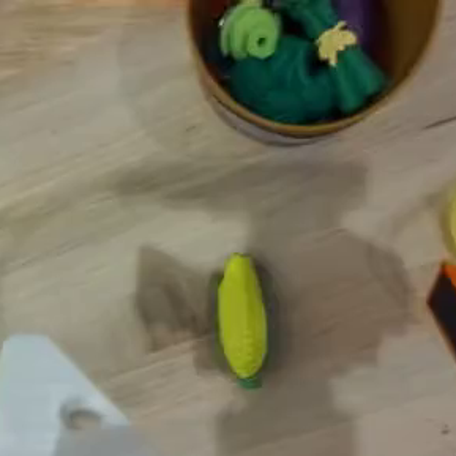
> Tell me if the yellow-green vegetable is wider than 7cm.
No.
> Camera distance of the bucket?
37.1cm.
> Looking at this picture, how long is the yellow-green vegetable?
My estimate is 9.6cm.
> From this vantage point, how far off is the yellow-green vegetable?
About 40.2cm from the camera.
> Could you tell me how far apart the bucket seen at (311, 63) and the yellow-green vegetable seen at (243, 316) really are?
Roughly 17.2cm.
